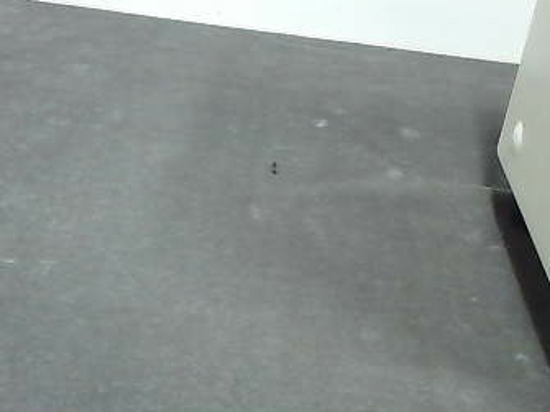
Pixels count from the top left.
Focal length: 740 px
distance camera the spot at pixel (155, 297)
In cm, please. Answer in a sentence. The range from the camera to the spot at pixel (155, 297) is 34 cm.
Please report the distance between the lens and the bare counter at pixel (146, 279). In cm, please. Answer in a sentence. The z-distance from the camera to the bare counter at pixel (146, 279) is 35 cm.
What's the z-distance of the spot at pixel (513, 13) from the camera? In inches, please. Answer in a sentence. In camera coordinates, the spot at pixel (513, 13) has a depth of 27 in.
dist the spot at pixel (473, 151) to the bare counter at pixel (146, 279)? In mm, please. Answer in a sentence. The vector from the spot at pixel (473, 151) to the bare counter at pixel (146, 279) has a length of 265 mm.
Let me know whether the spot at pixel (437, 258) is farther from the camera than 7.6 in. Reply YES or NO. YES
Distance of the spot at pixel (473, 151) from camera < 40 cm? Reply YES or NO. NO
